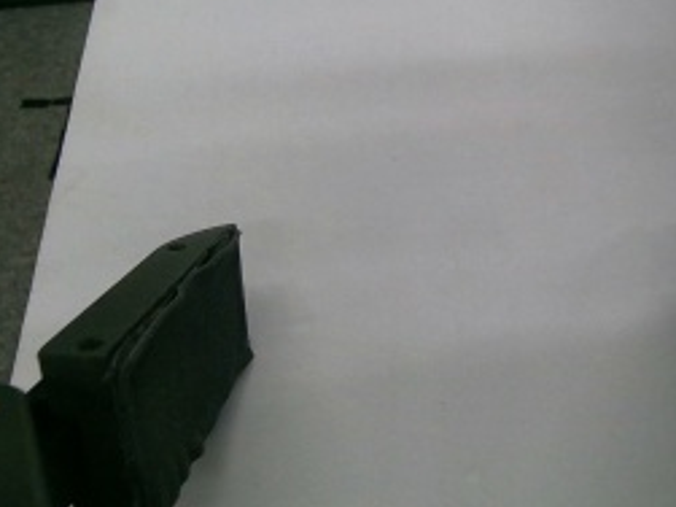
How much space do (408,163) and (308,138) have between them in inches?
1.22

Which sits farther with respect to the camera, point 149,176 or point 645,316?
point 149,176

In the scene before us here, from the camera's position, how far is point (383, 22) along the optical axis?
193 millimetres

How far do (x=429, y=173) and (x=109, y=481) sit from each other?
0.113 m

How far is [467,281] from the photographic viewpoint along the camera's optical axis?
0.493ft

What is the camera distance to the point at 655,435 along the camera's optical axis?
0.416 ft

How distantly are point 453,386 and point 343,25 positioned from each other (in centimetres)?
12.4

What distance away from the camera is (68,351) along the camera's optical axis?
0.259 ft

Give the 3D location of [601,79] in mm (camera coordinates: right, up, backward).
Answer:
(83, 55, -172)

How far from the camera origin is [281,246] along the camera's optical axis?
6.41 inches

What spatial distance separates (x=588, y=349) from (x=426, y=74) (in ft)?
0.320

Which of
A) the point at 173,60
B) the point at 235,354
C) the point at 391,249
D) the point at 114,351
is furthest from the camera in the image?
the point at 173,60

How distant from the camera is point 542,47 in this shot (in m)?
0.180

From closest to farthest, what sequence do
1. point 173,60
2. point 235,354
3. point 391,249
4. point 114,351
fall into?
point 114,351
point 235,354
point 391,249
point 173,60

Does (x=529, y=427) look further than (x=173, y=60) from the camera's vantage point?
No

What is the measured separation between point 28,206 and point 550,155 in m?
1.034

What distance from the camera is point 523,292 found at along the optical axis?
0.147m

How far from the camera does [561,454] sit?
0.422 feet

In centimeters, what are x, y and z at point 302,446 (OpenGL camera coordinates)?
(-0.7, -4.4, -13.9)

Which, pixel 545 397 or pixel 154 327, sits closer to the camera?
pixel 154 327

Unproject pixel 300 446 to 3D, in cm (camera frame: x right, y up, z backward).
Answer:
(-0.8, -4.4, -13.9)

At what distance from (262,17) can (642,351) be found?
0.520 ft

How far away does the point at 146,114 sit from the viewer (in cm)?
18.9
